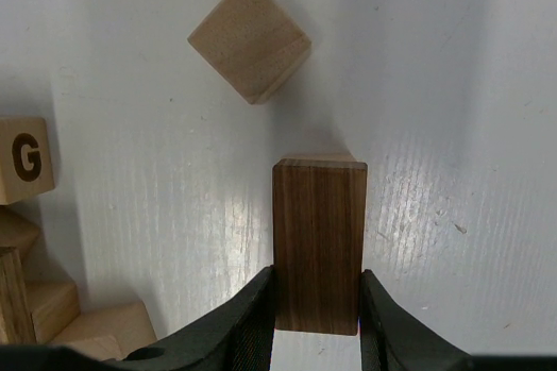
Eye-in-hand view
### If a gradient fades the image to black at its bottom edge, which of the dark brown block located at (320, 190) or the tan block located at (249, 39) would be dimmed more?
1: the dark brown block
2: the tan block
1

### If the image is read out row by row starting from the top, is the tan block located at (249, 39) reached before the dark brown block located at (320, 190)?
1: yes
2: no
1

